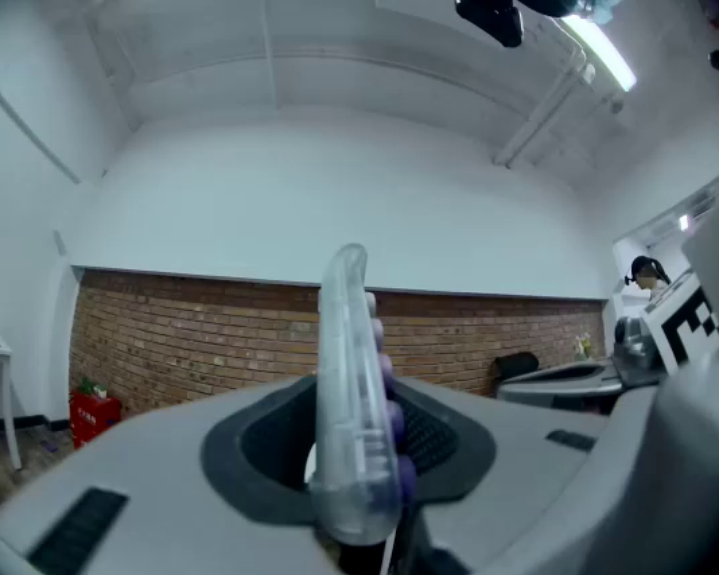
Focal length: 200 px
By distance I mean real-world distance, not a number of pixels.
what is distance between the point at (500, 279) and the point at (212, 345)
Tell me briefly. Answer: About 1.85 m apart.
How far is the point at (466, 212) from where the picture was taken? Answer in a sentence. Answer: The camera is 1.34 m from the point at (466, 212).
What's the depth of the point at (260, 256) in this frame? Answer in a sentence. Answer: The depth is 1.00 m.
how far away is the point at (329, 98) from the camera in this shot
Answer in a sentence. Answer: The depth is 1.34 m.
